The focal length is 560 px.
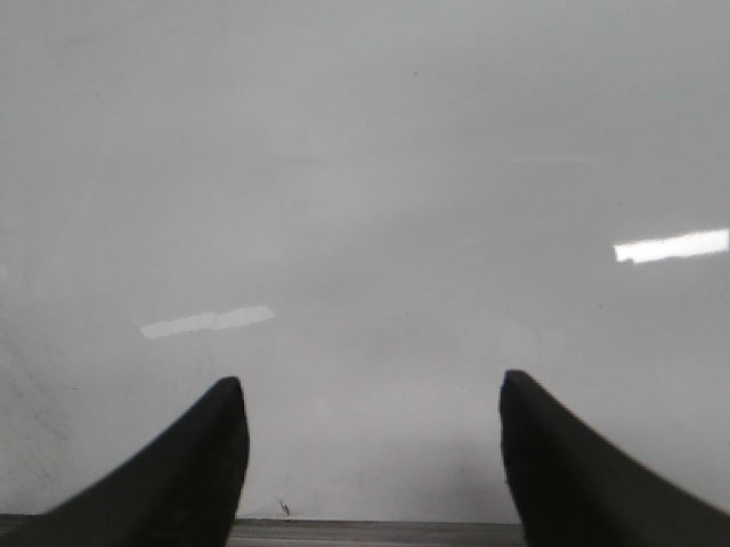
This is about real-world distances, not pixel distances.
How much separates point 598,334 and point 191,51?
20.7 cm

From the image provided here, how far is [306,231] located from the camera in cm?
24.4

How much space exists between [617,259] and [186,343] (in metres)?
0.20

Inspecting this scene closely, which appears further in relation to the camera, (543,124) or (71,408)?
(71,408)

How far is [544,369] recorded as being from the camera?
222mm

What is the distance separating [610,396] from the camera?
216mm

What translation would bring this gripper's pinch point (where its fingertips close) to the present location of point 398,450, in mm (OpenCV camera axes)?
(12, 51, 129)

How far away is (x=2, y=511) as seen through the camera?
310 mm

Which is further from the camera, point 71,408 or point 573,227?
point 71,408

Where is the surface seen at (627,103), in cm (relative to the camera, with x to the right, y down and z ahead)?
(9.1, -5.6, 19.9)

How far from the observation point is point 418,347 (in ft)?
0.78

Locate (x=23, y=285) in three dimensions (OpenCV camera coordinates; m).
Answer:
(-0.182, 0.012, 0.297)

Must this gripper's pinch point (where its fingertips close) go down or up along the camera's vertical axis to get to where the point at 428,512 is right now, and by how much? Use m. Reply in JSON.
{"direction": "down", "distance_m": 0.075}

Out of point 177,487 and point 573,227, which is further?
point 573,227

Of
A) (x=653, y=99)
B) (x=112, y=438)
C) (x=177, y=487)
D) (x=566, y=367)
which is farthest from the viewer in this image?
(x=112, y=438)

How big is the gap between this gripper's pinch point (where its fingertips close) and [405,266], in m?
0.12

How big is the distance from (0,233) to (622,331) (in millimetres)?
304

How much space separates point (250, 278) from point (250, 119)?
0.07 m

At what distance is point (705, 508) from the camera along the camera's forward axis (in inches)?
2.63

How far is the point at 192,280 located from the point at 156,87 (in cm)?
9.0

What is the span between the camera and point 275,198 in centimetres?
24.6

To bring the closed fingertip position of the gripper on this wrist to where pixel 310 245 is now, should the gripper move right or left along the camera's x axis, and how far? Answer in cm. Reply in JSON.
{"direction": "left", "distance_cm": 2.7}

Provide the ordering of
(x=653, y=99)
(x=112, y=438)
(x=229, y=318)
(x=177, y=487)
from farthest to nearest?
(x=112, y=438) → (x=229, y=318) → (x=653, y=99) → (x=177, y=487)

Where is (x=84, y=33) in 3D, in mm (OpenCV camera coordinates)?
(-132, -106, 262)

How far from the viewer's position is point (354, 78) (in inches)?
8.93

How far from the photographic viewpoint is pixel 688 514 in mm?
65

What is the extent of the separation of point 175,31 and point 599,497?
0.816 ft
